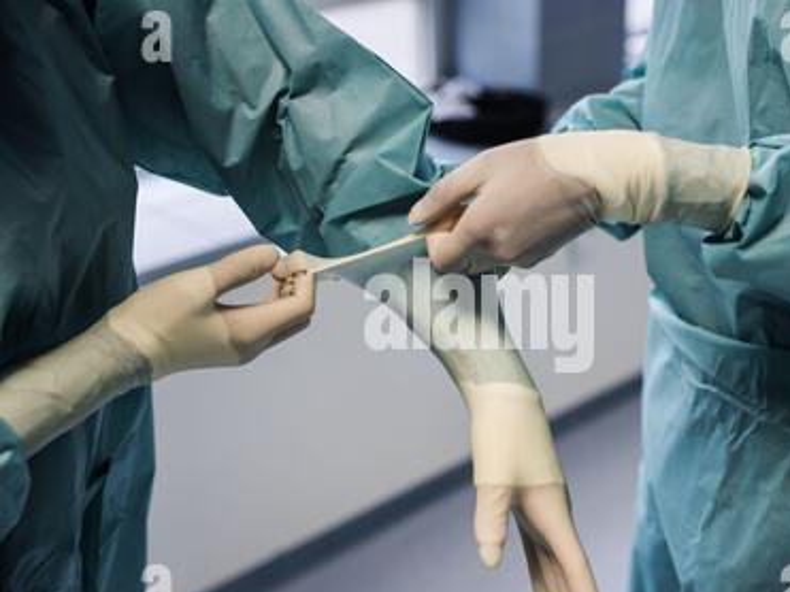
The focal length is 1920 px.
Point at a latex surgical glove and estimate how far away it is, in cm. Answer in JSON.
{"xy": [575, 194], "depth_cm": 133.4}
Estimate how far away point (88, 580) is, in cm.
139.1
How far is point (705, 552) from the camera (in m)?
1.557
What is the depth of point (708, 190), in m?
1.339
